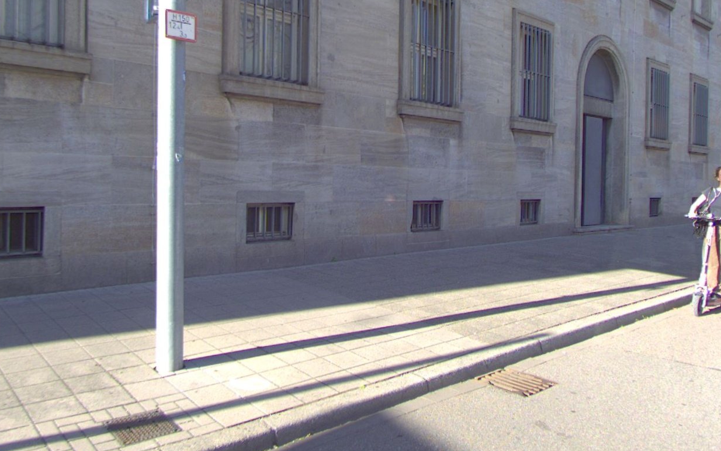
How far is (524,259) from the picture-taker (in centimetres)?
976

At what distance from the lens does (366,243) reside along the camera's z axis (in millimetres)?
9374

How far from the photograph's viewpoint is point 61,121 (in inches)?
243

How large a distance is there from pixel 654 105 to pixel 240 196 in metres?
13.5

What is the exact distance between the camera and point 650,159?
1657cm

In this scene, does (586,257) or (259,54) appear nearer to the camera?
(259,54)

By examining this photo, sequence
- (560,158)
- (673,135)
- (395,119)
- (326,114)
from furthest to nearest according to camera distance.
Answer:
(673,135) > (560,158) > (395,119) > (326,114)

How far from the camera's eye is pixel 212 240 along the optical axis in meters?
7.54

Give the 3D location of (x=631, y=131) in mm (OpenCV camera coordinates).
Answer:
(7223, -2422, 15596)

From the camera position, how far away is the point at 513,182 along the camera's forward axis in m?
12.1

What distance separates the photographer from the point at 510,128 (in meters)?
12.0

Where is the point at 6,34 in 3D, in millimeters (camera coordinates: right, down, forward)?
(-3699, -1917, 5811)

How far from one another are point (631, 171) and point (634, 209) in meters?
1.10

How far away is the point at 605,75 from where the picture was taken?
15.0 meters

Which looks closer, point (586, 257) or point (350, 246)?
point (350, 246)

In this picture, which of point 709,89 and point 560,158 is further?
point 709,89

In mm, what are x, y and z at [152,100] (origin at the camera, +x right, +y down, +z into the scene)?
(-2520, -1456, 6863)

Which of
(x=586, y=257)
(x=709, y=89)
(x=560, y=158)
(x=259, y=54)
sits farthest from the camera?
(x=709, y=89)

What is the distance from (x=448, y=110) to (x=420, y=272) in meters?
3.52

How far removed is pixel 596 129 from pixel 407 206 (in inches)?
292

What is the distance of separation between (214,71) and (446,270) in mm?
4186

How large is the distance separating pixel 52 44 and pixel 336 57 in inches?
158

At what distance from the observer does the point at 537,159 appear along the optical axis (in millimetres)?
12734
